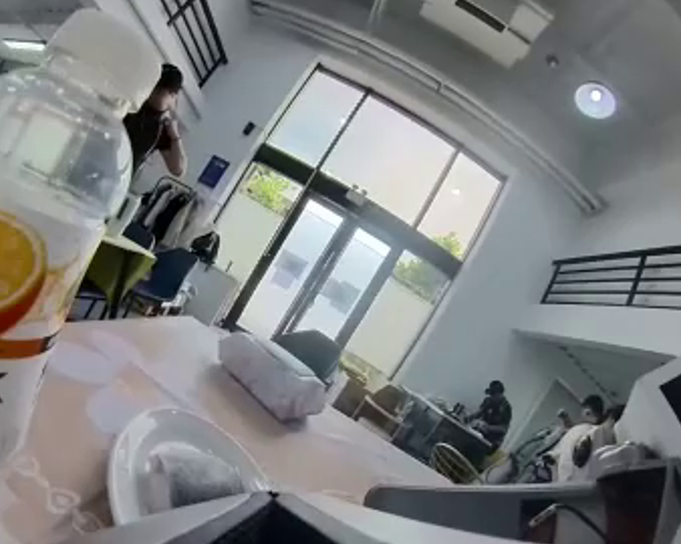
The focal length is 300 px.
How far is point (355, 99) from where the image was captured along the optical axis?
4606 mm

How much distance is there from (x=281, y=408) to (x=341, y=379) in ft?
10.78

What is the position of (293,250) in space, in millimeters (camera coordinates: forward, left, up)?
(4389, 664, 313)

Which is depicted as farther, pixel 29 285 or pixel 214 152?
pixel 214 152

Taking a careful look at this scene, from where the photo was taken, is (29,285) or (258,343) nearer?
(29,285)

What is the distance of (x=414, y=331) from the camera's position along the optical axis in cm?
439.0

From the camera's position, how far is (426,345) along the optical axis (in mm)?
4171

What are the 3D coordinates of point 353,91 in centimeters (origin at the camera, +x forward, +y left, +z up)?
(461.2, -27.5, 275.7)

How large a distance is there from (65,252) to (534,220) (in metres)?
5.53

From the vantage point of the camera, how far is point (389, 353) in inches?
169.52

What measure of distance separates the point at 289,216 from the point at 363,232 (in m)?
1.07

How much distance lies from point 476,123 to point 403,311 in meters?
3.07

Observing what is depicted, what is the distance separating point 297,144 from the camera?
446.6 cm

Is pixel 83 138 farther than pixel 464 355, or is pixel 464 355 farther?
pixel 464 355

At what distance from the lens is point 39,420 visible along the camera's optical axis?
11.5 centimetres

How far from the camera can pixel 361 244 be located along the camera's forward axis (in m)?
4.48

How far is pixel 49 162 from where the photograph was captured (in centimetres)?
6.6
